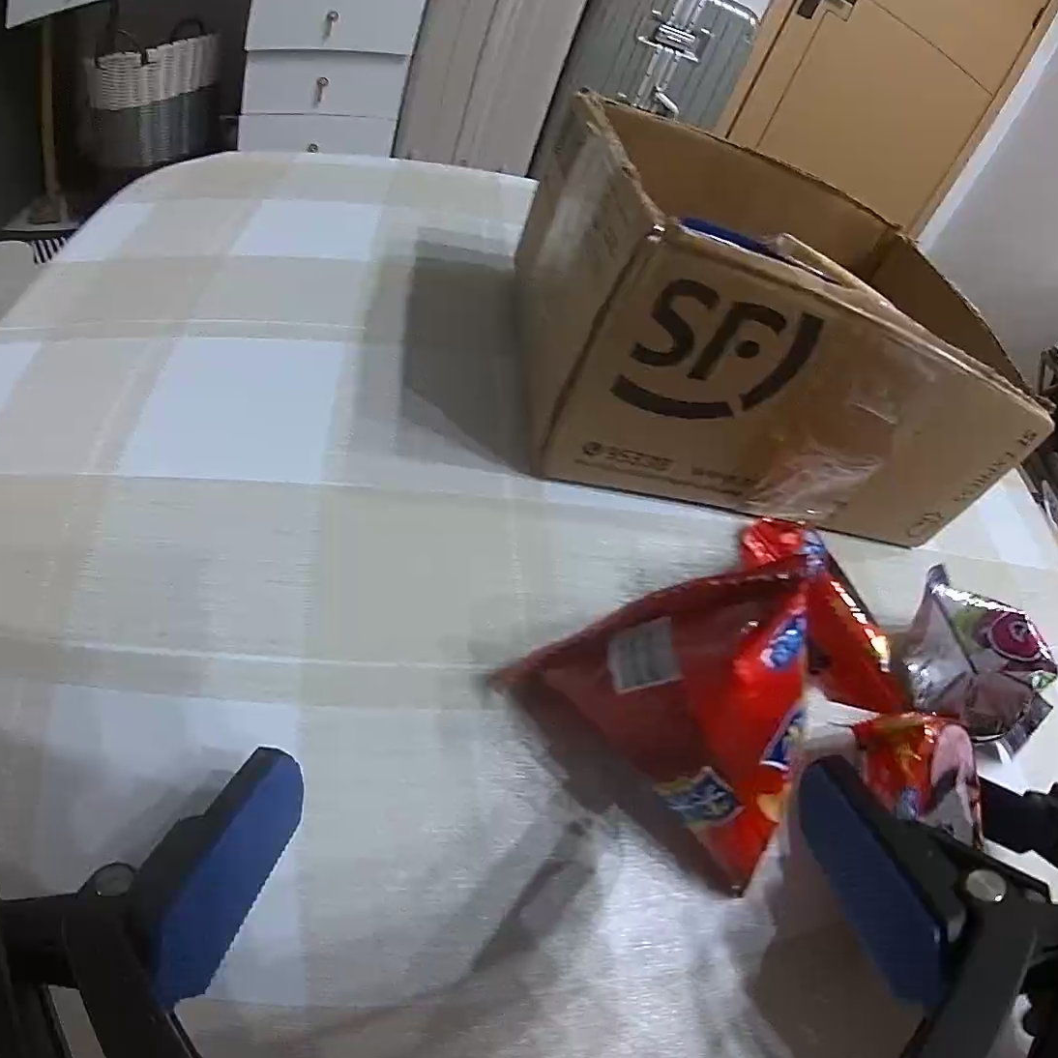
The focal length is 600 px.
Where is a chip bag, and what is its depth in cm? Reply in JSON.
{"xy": [688, 677], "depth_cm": 12.3}
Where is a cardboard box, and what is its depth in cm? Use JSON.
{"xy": [692, 367], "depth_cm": 16.2}
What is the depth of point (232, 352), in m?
0.184
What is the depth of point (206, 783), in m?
0.111
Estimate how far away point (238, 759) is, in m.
0.116
